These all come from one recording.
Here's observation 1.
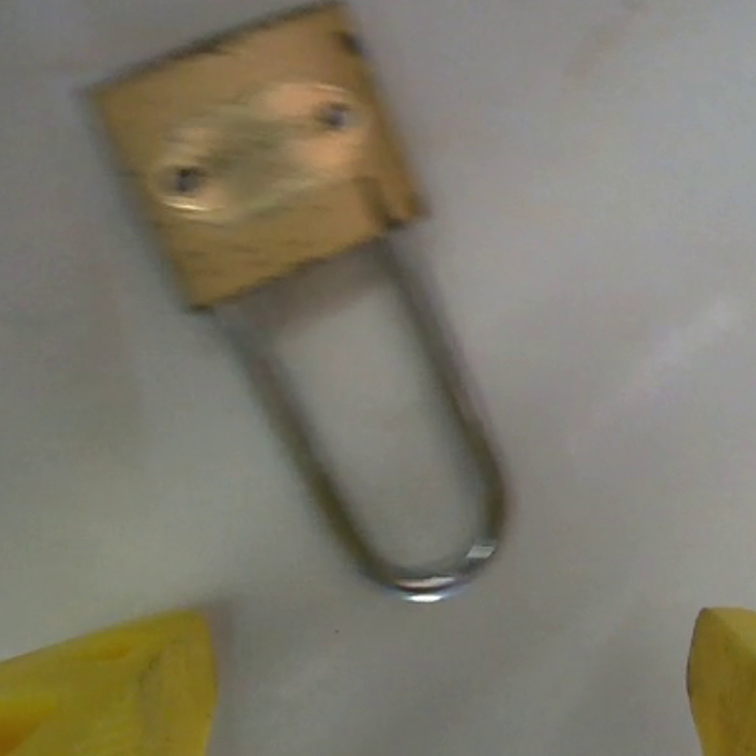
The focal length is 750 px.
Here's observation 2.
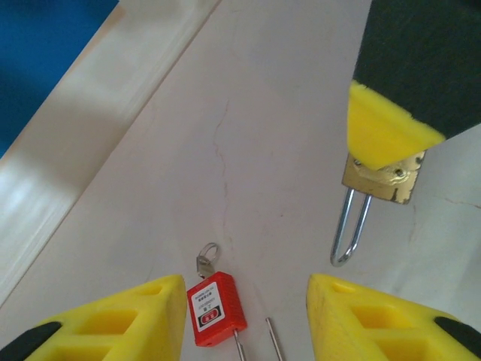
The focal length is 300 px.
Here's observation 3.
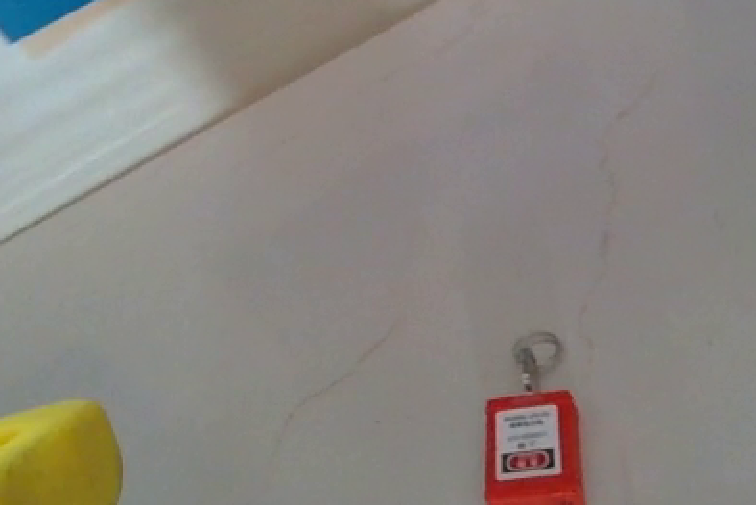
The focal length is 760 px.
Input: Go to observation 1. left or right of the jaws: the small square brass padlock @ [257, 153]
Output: Left.
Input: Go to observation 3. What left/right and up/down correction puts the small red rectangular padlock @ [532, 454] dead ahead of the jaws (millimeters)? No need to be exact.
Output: Right by 19 mm; down by 174 mm.
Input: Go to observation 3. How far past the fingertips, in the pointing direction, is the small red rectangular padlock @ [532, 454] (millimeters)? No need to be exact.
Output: 160 mm.
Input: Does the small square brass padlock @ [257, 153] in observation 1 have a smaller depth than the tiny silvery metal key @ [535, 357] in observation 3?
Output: Yes.
